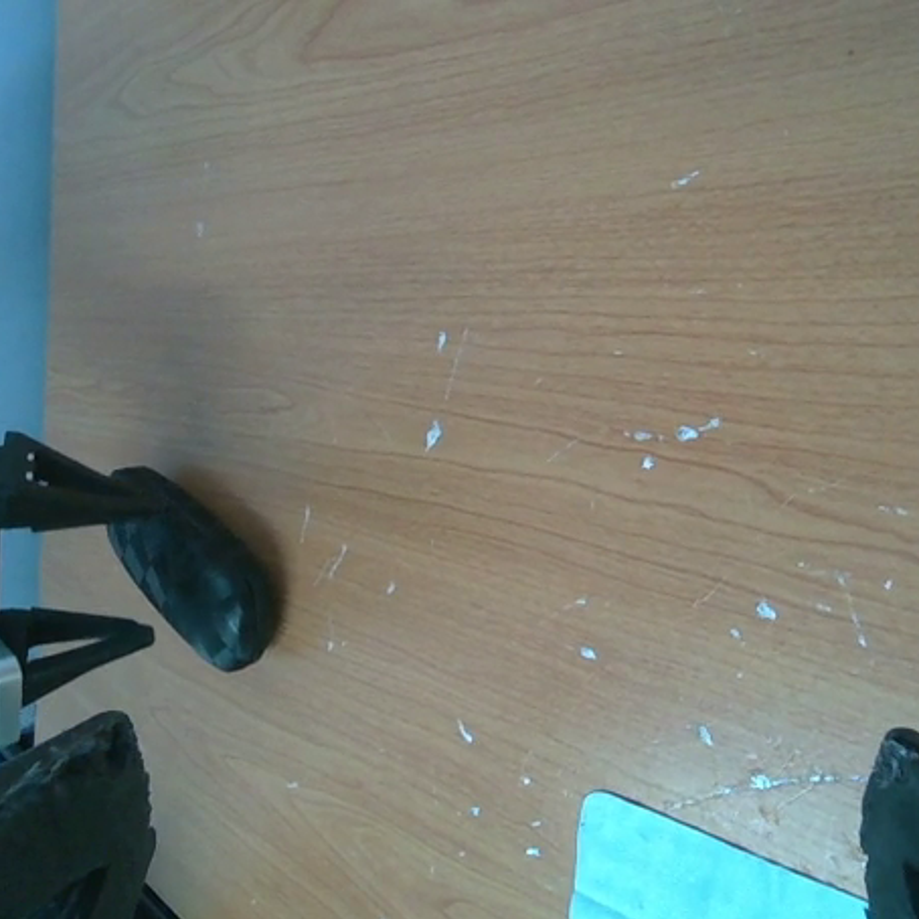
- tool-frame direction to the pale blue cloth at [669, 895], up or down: down
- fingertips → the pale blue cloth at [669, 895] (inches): 8.0
